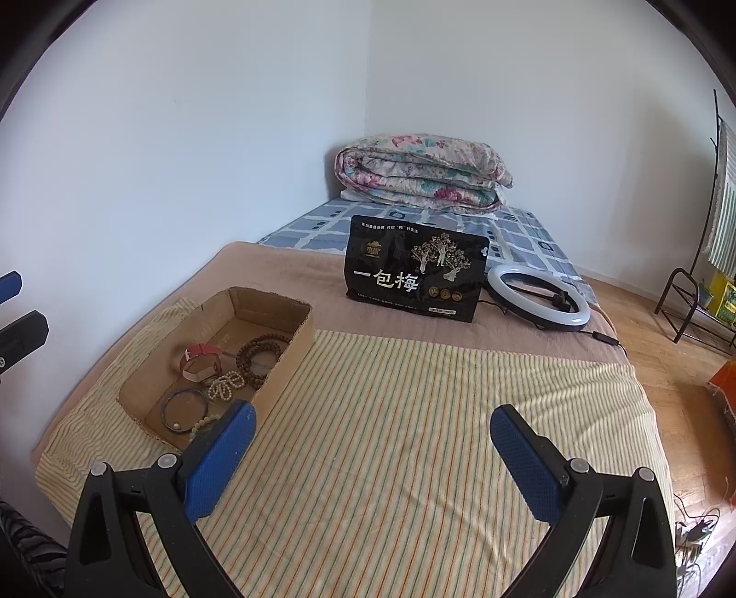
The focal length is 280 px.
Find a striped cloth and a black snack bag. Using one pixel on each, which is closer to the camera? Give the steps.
Striped cloth: pixel (371, 482), depth ≈ 25.3 cm
Black snack bag: pixel (399, 264), depth ≈ 46.9 cm
Comparison: 25.3 < 46.9
Closer: striped cloth
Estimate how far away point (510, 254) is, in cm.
78.3
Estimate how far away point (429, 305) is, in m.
0.475
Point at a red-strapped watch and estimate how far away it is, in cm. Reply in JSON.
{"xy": [200, 364], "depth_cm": 31.7}
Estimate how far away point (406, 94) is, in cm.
120.3
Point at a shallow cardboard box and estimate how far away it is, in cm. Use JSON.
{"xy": [231, 318], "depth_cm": 44.1}
